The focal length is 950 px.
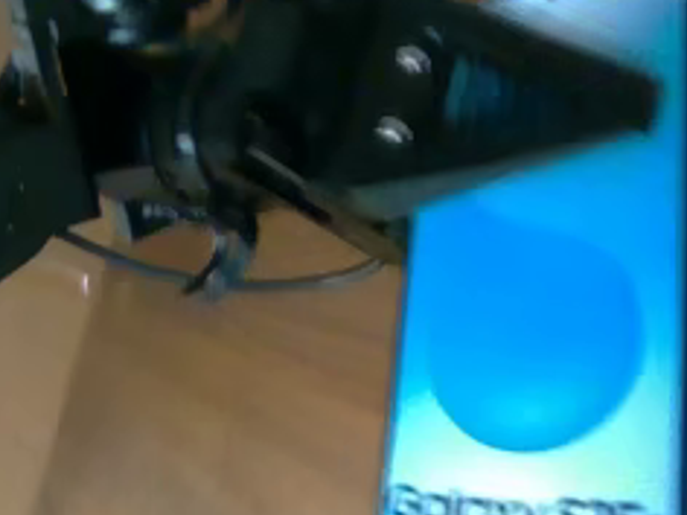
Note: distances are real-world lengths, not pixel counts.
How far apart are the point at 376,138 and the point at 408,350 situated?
2.25 inches

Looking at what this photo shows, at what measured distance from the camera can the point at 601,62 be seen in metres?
0.24

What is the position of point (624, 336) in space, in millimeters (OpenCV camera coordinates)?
(63, 18, 223)

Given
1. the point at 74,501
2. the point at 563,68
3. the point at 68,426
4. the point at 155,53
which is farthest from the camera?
the point at 68,426

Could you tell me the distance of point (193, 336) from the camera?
73.2 centimetres

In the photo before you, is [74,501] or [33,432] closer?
[74,501]

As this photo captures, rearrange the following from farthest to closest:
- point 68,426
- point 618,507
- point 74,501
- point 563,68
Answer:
point 68,426, point 74,501, point 563,68, point 618,507

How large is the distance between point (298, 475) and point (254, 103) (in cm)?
34.3

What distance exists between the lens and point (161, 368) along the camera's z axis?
2.515 ft

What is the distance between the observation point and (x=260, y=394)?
2.036ft

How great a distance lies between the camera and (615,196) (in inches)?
9.26

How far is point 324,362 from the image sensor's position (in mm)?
567

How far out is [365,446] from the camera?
51.3 cm

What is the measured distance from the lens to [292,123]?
0.27m

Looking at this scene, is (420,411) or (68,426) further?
(68,426)

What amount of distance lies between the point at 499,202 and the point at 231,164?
2.85 inches

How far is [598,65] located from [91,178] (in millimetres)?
170

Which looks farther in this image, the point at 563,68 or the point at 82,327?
the point at 82,327

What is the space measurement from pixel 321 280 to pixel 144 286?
32.0cm

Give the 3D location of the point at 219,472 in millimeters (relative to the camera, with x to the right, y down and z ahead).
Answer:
(-85, 146, 639)

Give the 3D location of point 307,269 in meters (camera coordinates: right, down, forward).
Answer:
(-0.025, 0.007, 0.615)

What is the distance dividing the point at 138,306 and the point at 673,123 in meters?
0.67

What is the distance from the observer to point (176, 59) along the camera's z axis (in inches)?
12.40
